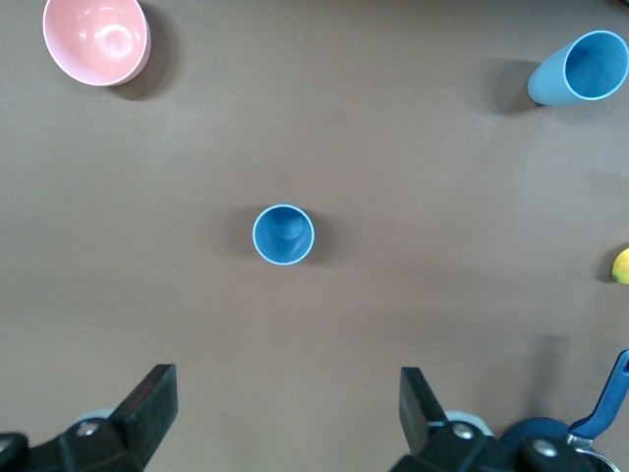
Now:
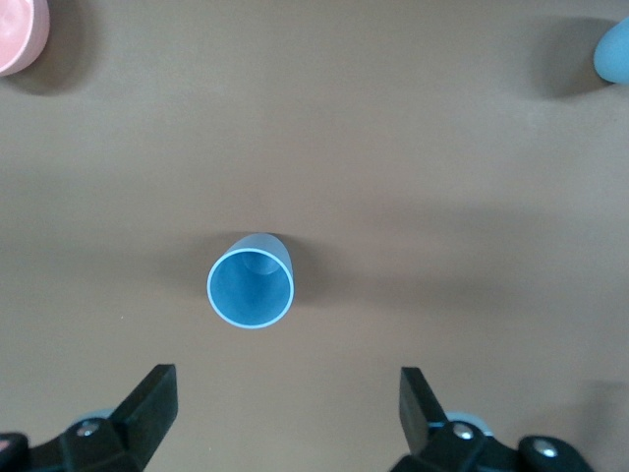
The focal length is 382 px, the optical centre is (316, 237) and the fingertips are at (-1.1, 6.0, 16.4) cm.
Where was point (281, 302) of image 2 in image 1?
[304, 246]
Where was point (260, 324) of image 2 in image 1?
[289, 261]
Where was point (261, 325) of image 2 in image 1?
[290, 263]
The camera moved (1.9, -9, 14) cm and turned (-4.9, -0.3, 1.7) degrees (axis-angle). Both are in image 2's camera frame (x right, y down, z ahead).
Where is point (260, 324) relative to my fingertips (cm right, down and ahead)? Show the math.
Match in image 1: (289, 261)
Lens distortion: small
Without the rotation = (289, 261) rotated by (4.9, 0.3, -1.7) degrees = (291, 229)
Parallax in y = 229 - 324 = -95 px
Pixels from centre = 229 - 237 = -8 px
Depth = (focal length × move down - pixels from centre × move ahead) / parallax = (382 × (-9) - (-8) × 14) / (-95) = (-3438 - (-112)) / (-95) = -3326 / (-95) = 35.0 cm
Right of the camera = (x - centre x) × depth / focal length = (260 - 316) × 35.0 / 382 = -5.1 cm
Down from the camera = (y - centre y) × depth / focal length = (324 - 237) × 35.0 / 382 = 8.0 cm
Offset = (right, down, depth) - fingertips = (-5.1, 8.0, 35.0) - (-1.1, 6.0, 16.4) = (-4.0, 2.0, 18.6) cm
Between the fingers? no
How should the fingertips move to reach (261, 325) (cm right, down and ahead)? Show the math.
Match in image 1: (290, 263)
Lens distortion: small
Without the rotation = (290, 263) rotated by (4.9, 0.3, -1.7) degrees = (292, 231)
Parallax in y = 231 - 325 = -94 px
Pixels from centre = 231 - 237 = -6 px
Depth = (focal length × move down - pixels from centre × move ahead) / parallax = (382 × (-9) - (-6) × 14) / (-94) = (-3438 - (-84)) / (-94) = -3354 / (-94) = 35.7 cm
Right of the camera = (x - centre x) × depth / focal length = (261 - 316) × 35.7 / 382 = -5.1 cm
Down from the camera = (y - centre y) × depth / focal length = (325 - 237) × 35.7 / 382 = 8.2 cm
Offset = (right, down, depth) - fingertips = (-5.1, 8.2, 35.7) - (-1.1, 6.0, 16.4) = (-4.0, 2.2, 19.3) cm
Between the fingers? no
